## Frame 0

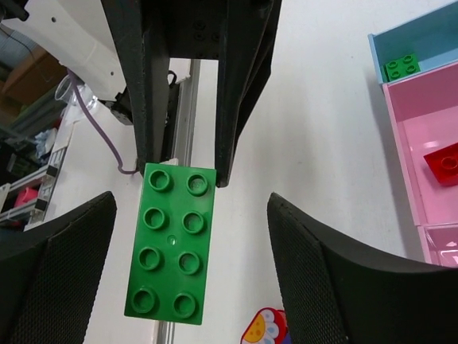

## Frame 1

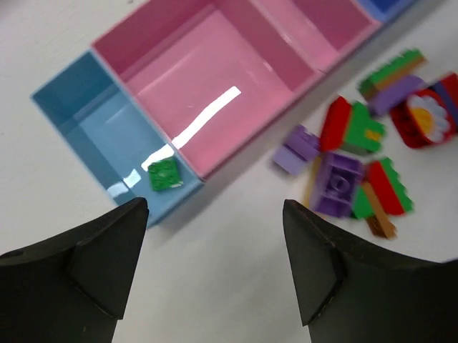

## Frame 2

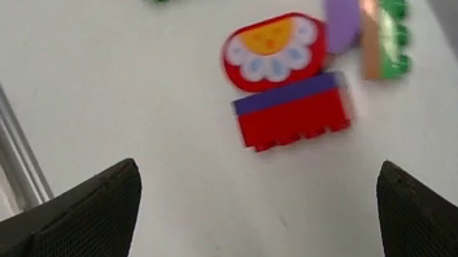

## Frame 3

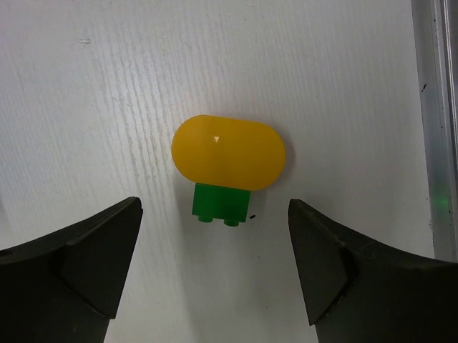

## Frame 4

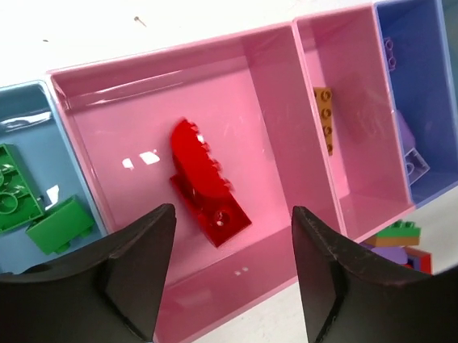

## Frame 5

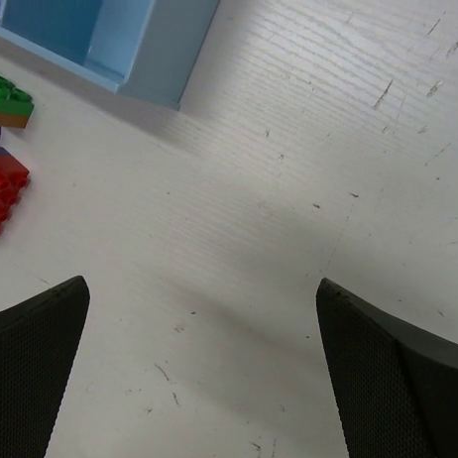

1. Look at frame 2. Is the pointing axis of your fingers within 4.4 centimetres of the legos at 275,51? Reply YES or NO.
NO.
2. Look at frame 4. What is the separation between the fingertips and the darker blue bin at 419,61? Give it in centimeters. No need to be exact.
25 centimetres.
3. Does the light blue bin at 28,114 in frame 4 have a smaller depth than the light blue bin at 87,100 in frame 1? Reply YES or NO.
YES.
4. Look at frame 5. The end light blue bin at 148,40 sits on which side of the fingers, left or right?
Left.
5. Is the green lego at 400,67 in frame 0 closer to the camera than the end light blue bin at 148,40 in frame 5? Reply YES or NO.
NO.
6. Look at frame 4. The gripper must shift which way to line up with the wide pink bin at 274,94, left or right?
Right.
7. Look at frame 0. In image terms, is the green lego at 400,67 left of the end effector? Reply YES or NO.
NO.
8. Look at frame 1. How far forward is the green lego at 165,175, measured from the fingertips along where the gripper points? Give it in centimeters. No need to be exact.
11 centimetres.
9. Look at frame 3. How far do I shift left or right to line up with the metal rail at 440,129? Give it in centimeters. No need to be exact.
Right by 14 centimetres.
